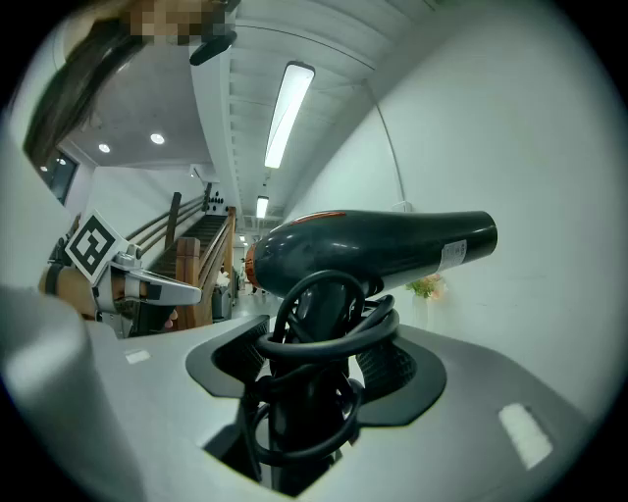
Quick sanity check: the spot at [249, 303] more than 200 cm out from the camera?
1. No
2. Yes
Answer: 2.
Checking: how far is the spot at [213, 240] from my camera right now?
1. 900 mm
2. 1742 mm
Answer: 2.
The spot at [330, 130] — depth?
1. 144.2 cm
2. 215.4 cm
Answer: 1.
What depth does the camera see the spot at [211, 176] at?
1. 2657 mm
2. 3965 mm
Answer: 2.
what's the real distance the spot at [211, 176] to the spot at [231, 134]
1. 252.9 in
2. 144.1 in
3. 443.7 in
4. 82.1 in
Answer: 2.
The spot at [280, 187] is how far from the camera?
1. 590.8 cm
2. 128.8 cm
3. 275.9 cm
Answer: 3.
